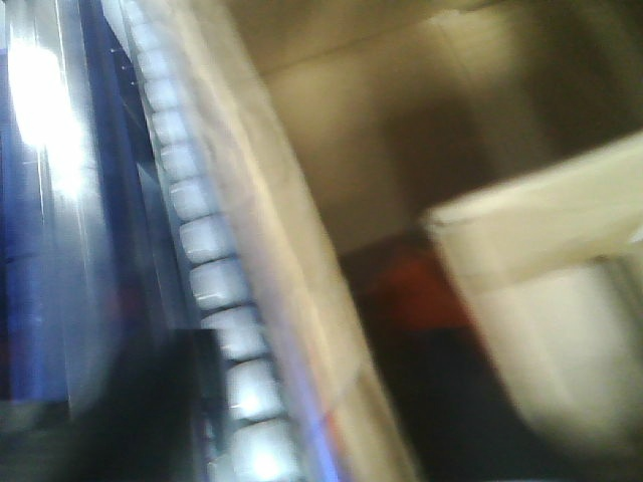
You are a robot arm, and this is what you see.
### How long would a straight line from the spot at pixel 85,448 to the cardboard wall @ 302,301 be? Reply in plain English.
Measured point to point, the spot at pixel 85,448 and the cardboard wall @ 302,301 are 2.9in apart.

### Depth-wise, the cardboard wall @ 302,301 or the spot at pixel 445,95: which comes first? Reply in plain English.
Of the cardboard wall @ 302,301 and the spot at pixel 445,95, nearest the camera position is the cardboard wall @ 302,301.

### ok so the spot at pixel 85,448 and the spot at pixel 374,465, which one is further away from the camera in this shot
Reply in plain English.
As for the spot at pixel 85,448 and the spot at pixel 374,465, the farther away is the spot at pixel 374,465.

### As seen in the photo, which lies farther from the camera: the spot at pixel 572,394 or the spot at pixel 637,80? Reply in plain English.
Of the spot at pixel 572,394 and the spot at pixel 637,80, the one with the larger depth is the spot at pixel 637,80.

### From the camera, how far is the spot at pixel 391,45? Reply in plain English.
The range from the camera to the spot at pixel 391,45 is 15.1in.

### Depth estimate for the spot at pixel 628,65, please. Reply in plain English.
The camera is separated from the spot at pixel 628,65 by 14.5in.

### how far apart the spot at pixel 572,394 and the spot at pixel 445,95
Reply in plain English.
From the spot at pixel 572,394 to the spot at pixel 445,95 it is 8.5in.

